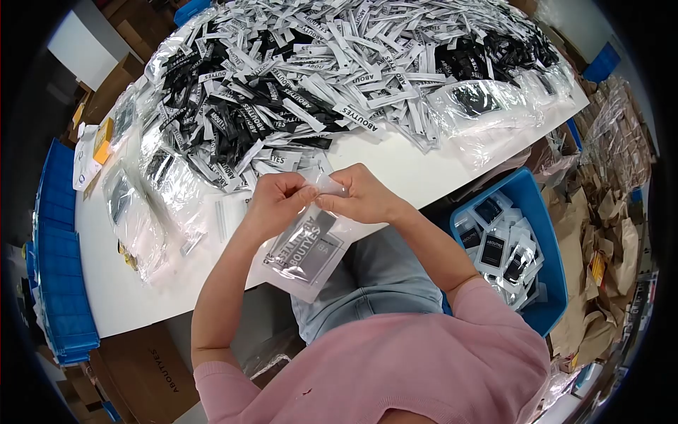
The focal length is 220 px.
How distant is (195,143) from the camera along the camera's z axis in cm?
42.8

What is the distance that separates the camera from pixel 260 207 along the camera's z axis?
0.798ft

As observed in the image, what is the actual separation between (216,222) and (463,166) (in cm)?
54.0

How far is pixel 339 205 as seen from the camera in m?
0.264

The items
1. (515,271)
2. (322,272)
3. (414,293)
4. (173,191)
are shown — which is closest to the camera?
(322,272)

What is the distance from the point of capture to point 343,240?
1.022 ft

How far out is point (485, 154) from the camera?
38.0cm

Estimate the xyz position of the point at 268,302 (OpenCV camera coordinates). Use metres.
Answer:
(-0.352, 0.477, 1.024)

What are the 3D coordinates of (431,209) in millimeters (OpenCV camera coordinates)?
(550, -8, 1153)

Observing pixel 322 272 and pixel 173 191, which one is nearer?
pixel 322 272

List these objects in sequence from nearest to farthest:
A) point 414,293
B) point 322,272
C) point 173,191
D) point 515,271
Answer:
point 322,272 < point 173,191 < point 414,293 < point 515,271

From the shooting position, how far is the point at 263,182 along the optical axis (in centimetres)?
25.1

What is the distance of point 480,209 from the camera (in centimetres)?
63.7

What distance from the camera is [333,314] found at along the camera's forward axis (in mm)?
457

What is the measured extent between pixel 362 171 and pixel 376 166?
6.89 inches

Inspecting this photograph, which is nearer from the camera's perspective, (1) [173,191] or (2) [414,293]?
(1) [173,191]

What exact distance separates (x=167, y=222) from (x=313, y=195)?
0.365 meters

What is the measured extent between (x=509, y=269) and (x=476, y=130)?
498 mm

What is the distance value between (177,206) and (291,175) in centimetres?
30.8

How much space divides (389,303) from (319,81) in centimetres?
51.7

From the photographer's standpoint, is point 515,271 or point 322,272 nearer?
point 322,272

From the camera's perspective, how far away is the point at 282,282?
1.139 feet

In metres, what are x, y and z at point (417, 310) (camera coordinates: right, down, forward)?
(0.175, 0.212, 0.407)
